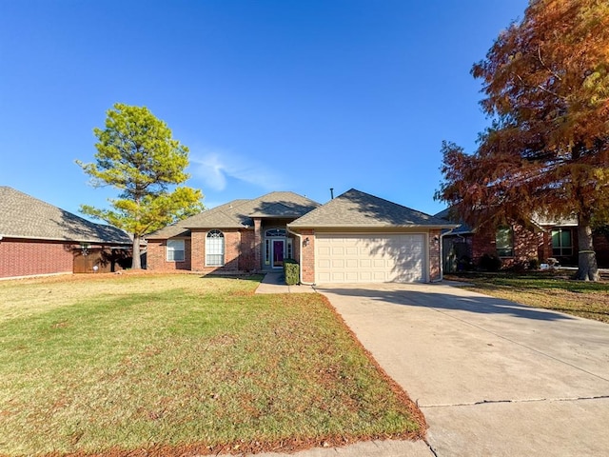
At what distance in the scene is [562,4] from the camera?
1153 cm

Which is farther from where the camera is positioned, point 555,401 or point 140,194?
point 140,194

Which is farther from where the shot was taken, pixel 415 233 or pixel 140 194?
pixel 140 194

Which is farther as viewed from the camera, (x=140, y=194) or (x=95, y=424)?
(x=140, y=194)

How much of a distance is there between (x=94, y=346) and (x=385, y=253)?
11.1 m

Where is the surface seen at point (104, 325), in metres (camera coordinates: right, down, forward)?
(-4.19, 2.02, 6.45)

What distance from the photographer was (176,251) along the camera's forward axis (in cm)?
2055

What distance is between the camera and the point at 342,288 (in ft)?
38.9

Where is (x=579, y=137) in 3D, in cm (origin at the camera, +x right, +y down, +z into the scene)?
(1071, -353, 1197)

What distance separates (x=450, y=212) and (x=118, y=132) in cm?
2081

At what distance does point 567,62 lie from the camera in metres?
11.4

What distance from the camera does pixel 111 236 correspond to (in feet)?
78.8

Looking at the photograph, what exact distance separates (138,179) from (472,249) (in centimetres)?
2234

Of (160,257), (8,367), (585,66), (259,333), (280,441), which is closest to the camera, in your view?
(280,441)

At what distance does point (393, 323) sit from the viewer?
662 cm

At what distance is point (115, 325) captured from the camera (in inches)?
253

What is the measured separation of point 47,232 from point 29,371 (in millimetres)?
18641

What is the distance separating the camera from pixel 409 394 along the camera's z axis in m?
3.44

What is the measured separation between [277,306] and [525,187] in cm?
1174

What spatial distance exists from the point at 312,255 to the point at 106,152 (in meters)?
16.0

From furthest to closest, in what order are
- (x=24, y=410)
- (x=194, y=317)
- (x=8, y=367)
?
(x=194, y=317)
(x=8, y=367)
(x=24, y=410)

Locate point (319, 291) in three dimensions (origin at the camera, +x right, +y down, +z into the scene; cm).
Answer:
(53, 229, 1114)

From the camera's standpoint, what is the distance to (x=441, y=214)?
2498 centimetres
